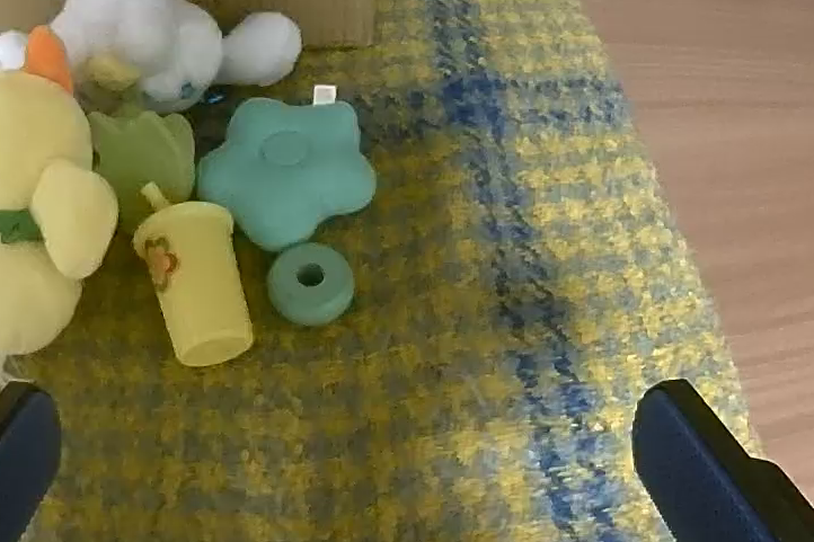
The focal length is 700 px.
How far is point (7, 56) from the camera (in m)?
0.32
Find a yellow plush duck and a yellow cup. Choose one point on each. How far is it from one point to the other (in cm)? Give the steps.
Yellow plush duck: pixel (11, 132), depth ≈ 24.7 cm
Yellow cup: pixel (187, 245), depth ≈ 26.2 cm
Gap across the image ≈ 8.1 cm
Depth gap = 26.2 - 24.7 = 1.5 cm
Total distance = √(gap across the image² + depth gap²) = √(8.1² + 1.5²) = 8.2 cm
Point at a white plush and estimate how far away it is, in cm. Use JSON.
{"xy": [124, 25], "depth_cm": 27.9}
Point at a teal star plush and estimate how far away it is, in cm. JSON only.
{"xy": [288, 168], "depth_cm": 30.0}
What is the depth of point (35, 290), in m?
0.24
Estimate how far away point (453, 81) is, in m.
0.37
